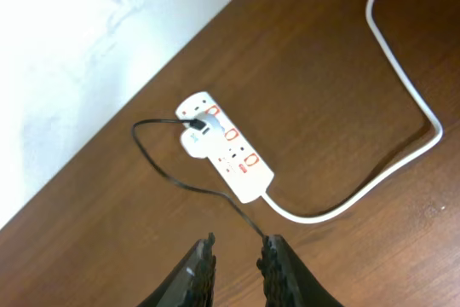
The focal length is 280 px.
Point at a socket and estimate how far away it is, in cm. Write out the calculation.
Pixel: (237, 161)
Edges: (208, 158), (241, 133)
Apparent size = √((241 − 208)² + (158 − 133)²) = 41 px
Real size ≈ 6.6 cm
Distance from the camera = focal length × real size / apparent size = 280 × 6.6 / 41 = 45.1 cm
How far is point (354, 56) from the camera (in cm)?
43.4
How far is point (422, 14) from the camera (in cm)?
41.3
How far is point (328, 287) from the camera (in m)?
0.394
